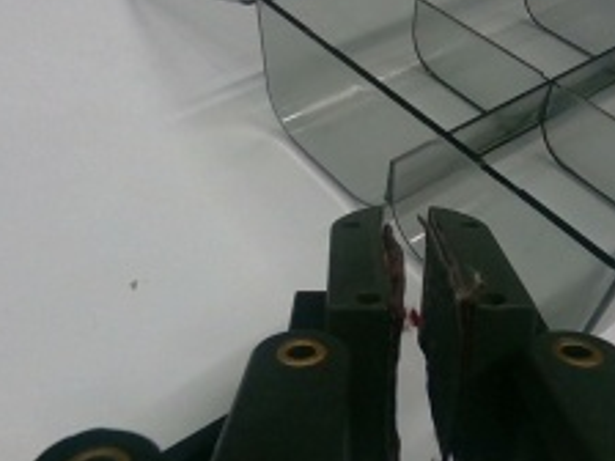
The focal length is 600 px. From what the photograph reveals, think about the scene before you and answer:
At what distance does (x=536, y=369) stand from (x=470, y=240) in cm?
2.8

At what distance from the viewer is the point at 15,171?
190 millimetres

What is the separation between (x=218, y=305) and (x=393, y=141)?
2.40 inches

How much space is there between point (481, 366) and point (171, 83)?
17.3 centimetres

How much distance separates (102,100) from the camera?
8.37 inches

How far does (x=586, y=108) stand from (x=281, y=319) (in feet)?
0.338

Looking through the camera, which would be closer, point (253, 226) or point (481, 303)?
point (481, 303)

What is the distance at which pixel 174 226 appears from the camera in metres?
0.173

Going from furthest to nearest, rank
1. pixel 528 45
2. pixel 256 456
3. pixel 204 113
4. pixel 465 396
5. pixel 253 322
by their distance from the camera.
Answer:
pixel 528 45, pixel 204 113, pixel 253 322, pixel 465 396, pixel 256 456

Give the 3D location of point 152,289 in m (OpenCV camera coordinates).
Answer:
(-0.040, 0.015, 0.159)

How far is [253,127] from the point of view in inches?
7.89

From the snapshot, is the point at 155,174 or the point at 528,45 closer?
the point at 155,174

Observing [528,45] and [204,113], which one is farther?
[528,45]

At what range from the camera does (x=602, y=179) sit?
170mm

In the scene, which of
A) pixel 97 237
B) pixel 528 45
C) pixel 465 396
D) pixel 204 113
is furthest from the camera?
pixel 528 45

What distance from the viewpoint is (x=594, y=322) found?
114mm

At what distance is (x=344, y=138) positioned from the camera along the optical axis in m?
0.163

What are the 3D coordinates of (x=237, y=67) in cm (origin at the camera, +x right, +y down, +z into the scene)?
(-2.5, -6.0, 22.3)

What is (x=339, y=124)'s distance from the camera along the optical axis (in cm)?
16.1

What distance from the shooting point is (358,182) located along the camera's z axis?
16.9 cm

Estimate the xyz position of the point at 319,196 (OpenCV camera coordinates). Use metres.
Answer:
(0.004, -0.010, 0.179)

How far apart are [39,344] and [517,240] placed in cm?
11.5

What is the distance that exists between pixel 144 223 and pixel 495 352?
0.122 meters
